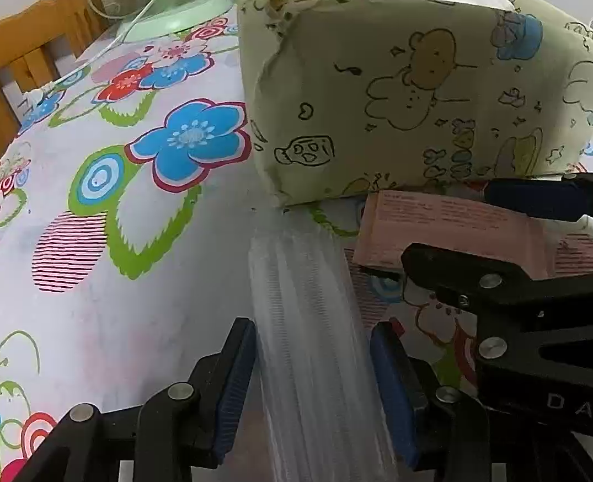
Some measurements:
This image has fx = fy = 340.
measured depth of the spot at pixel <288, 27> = 0.08 metres
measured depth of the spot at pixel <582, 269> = 0.13 metres
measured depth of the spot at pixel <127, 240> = 0.16 metres
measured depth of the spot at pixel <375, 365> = 0.11 metres
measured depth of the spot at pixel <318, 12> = 0.08 metres
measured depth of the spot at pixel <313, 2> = 0.08 metres
